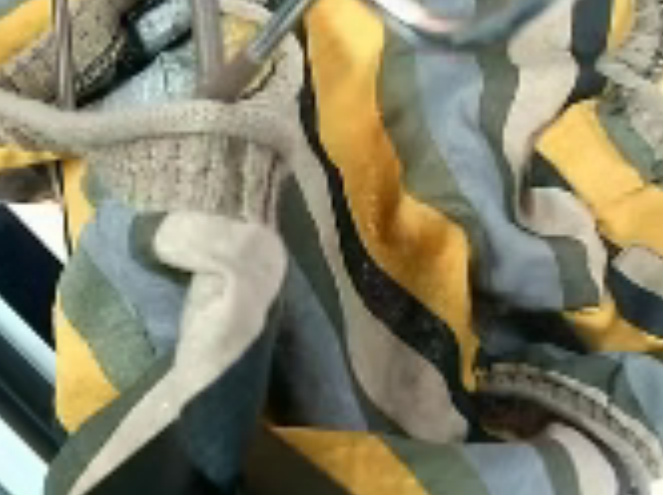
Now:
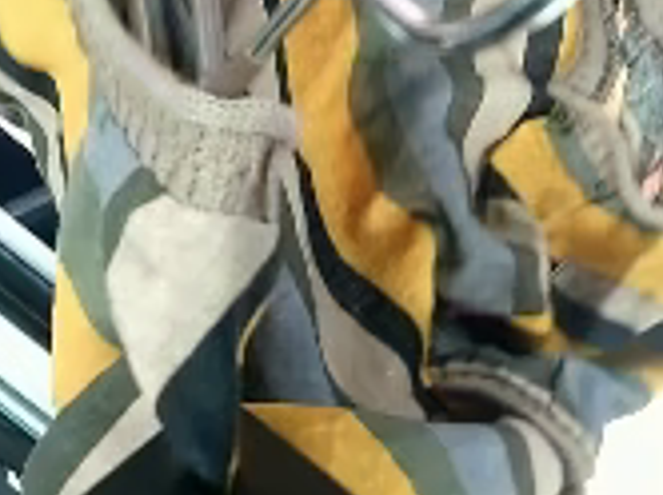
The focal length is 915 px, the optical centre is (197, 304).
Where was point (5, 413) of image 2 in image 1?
out of view
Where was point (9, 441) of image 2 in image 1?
out of view
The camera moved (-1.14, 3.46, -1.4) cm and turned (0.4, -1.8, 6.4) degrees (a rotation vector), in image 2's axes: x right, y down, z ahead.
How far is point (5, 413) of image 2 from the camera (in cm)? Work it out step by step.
Same point in image 1: out of view, so can't triangulate
Depth by eye ~ 46.3 cm
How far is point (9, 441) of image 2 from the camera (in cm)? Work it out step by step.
Same point in image 1: out of view, so can't triangulate
Depth by eye ~ 46.0 cm
